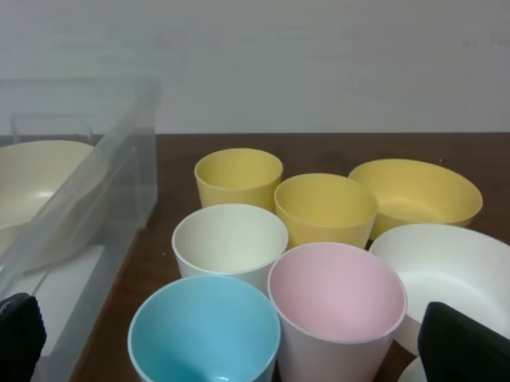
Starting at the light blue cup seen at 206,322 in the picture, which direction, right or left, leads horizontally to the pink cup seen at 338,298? right
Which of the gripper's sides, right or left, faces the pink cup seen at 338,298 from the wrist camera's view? right
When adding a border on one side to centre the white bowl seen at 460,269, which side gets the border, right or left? right
